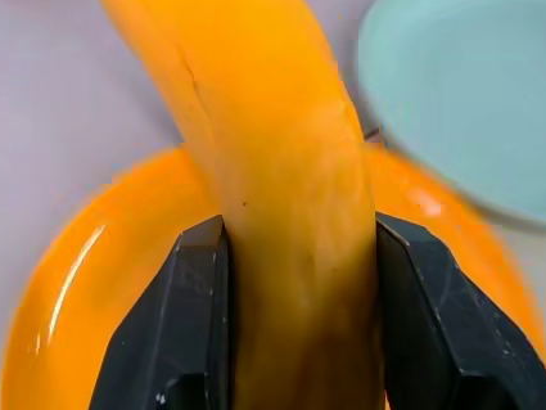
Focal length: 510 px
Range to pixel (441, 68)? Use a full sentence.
From where the picture was taken, pixel (441, 68) is about 280 mm away.

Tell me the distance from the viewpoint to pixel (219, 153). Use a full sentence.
The image puts pixel (219, 153) at a depth of 85 mm.

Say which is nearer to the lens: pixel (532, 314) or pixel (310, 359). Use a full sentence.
In the depth comparison of pixel (532, 314) and pixel (310, 359), the closer one is pixel (310, 359).

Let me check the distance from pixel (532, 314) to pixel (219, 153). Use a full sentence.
A string stretched from pixel (532, 314) to pixel (219, 153) would measure 154 mm.

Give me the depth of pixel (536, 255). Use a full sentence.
In this image, the depth of pixel (536, 255) is roughly 215 mm.

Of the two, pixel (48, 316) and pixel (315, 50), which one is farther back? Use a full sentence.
Checking pixel (48, 316) against pixel (315, 50), the farther from the camera turns out to be pixel (48, 316).

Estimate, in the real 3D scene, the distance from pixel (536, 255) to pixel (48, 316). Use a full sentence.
The real-world distance between pixel (536, 255) and pixel (48, 316) is approximately 201 mm.

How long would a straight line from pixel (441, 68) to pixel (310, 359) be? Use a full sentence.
distance from pixel (441, 68) to pixel (310, 359) is roughly 238 mm

